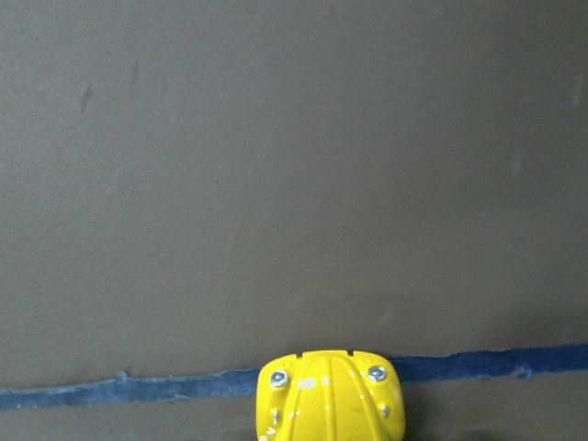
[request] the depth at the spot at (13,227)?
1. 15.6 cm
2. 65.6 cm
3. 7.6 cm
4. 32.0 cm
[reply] 1.
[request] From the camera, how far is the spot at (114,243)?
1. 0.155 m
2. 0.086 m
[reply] 1.
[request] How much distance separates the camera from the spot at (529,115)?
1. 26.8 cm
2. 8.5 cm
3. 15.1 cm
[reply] 3.
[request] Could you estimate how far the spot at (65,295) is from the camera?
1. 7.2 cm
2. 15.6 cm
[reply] 2.
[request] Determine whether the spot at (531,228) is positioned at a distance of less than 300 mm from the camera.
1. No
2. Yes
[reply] 2.
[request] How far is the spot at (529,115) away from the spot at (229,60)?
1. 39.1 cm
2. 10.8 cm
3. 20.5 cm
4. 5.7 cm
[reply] 2.
